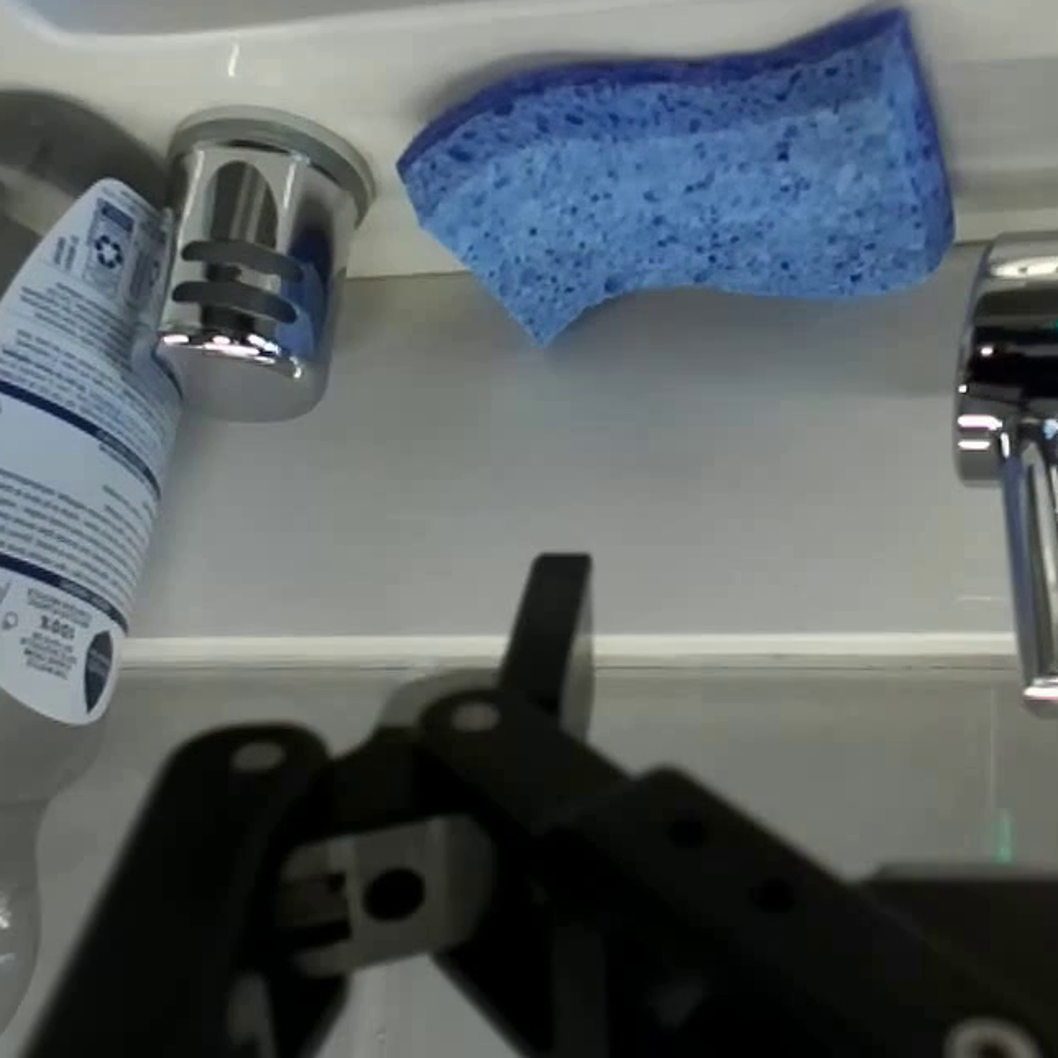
For my lab report, what is the width of the short chrome cylinder? Tell me briefly.
About 1.4 inches, judging by the image.
What's the biggest dimension of the blue sponge? Tell me briefly.
I make the blue sponge about 4.3 inches.
What would a ruler say the short chrome cylinder is, lengthwise? Tell me briefly.
I'd say 2.7 inches.
distance camera the blue sponge
Tell me briefly.
Its depth is about 10.1 inches.
